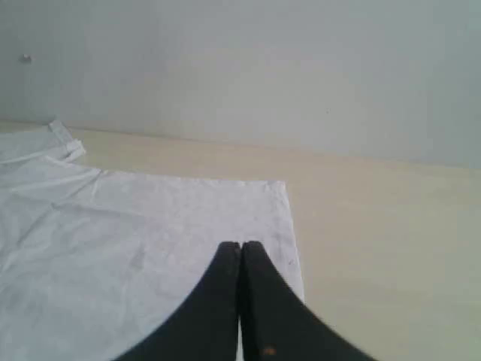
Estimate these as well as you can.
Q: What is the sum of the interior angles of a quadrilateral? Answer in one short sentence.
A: The interior angles of a quadrilateral add up to 360 degrees.
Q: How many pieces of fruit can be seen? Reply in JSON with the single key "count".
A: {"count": 0}
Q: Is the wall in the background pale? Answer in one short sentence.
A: Yes, the wall in the background is pale.
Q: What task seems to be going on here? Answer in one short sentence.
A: A robot or hand-held gripper seems to be spreading out or folding a piece of cloth.
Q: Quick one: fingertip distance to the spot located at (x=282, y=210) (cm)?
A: 36.2
